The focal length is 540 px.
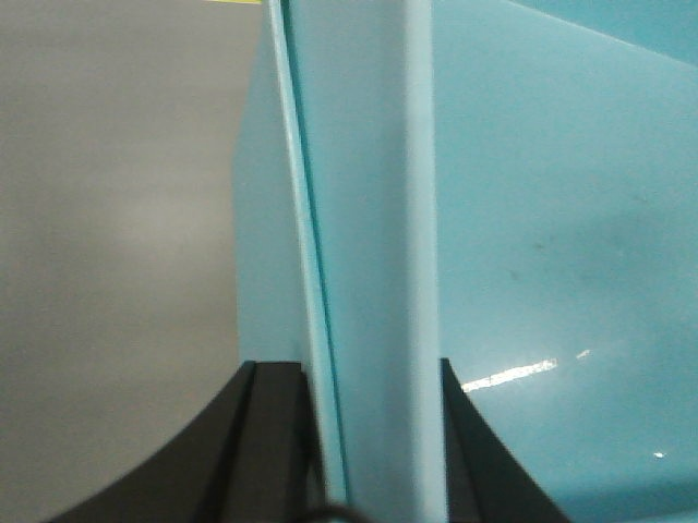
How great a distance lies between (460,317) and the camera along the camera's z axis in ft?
0.66

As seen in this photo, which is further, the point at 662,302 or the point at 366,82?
the point at 662,302

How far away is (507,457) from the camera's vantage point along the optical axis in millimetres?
76

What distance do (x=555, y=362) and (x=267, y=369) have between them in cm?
14.0

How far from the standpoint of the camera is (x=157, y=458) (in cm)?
7.5

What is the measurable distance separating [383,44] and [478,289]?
0.445 ft

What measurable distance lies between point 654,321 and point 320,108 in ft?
0.63

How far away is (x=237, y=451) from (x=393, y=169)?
0.05 meters

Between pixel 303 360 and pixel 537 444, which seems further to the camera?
pixel 537 444

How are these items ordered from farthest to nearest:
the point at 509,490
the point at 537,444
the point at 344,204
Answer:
the point at 537,444
the point at 344,204
the point at 509,490

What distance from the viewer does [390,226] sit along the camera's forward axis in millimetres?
85

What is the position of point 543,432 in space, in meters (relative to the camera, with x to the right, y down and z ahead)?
(0.076, 0.071, 0.199)

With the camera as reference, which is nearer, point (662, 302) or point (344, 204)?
point (344, 204)

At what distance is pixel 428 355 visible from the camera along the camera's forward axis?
77mm

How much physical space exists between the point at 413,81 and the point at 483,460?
5.4 cm

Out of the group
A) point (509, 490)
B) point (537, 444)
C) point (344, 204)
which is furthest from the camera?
point (537, 444)

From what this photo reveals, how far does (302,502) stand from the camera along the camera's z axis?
8.8 centimetres

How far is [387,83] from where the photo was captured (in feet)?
0.28

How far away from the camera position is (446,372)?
0.323 feet

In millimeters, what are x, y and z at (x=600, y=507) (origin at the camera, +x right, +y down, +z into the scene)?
(104, 107, 215)

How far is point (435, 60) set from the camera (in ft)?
0.71

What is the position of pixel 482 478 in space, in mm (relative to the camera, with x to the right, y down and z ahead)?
(19, 31, 70)

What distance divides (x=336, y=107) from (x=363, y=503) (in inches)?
2.90
